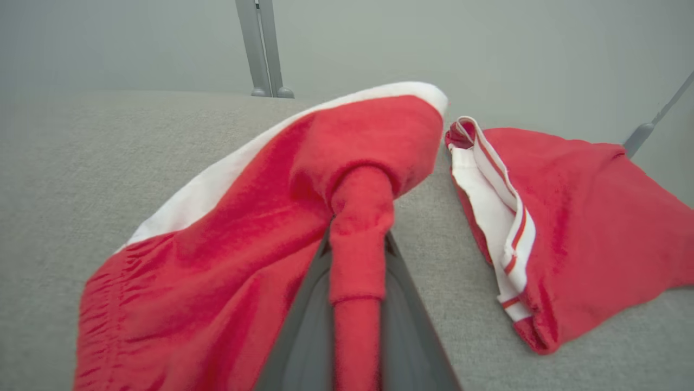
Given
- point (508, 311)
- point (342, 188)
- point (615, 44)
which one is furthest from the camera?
point (615, 44)

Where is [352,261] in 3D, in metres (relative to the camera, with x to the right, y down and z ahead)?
(0.001, 0.017, 0.069)

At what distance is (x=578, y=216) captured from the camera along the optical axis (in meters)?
0.19

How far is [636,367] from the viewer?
14.2 cm

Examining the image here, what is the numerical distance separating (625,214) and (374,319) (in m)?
0.24

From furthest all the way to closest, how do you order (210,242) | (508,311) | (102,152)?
(102,152), (508,311), (210,242)

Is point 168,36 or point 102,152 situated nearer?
point 102,152

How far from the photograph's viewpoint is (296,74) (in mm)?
650

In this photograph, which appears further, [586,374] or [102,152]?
[102,152]

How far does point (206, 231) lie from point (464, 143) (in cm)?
22.4

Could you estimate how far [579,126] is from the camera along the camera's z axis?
0.68 m

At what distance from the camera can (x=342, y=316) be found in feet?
0.20

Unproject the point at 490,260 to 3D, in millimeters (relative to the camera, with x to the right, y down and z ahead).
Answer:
(97, 46, 184)

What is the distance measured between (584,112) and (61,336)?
0.95 metres

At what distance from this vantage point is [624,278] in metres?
0.17

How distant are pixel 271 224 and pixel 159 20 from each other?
0.71 metres

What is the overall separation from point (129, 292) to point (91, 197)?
0.15m

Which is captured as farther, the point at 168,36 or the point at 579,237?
the point at 168,36

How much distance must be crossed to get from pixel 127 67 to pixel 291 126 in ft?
2.64

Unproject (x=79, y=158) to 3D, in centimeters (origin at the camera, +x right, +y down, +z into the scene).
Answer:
(-25.2, -3.4, 24.1)

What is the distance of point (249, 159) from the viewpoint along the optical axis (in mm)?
130

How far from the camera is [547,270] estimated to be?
159 millimetres

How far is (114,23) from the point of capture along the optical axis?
1.898ft
